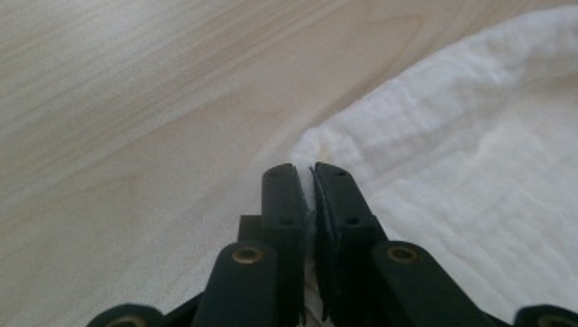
Please verify whether the lens is less than 6.5 centimetres from the surface at (102, 78).
Answer:
Nope.
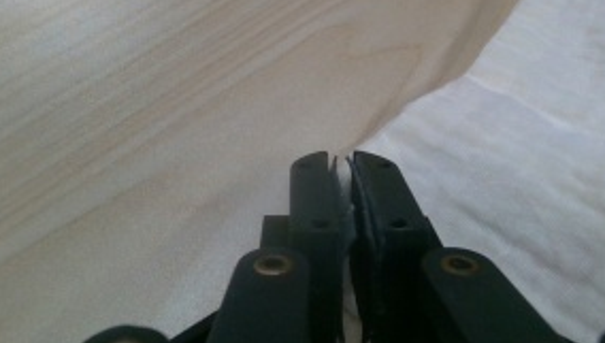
Please verify whether the lens is less than 7.1 centimetres from the surface at (518, 30).
Answer:
Nope.
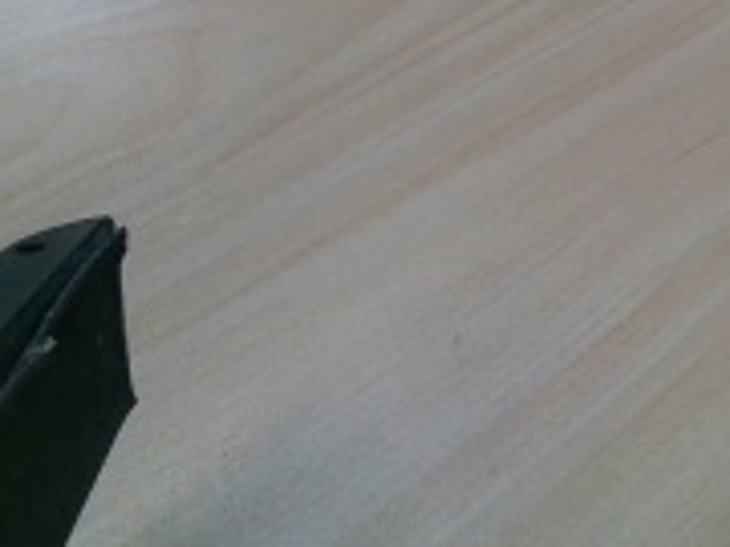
Please verify whether the lens is less than 10 centimetres from the surface at (225, 463).
Answer:
Nope.
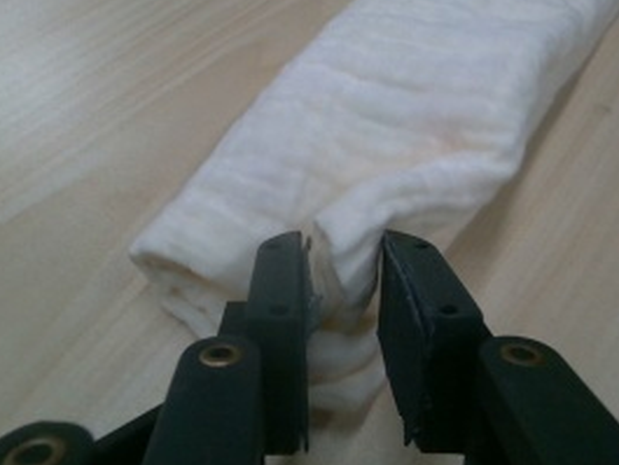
Please verify whether the lens is less than 26 centimetres from the surface at (281, 225).
Answer:
Yep.
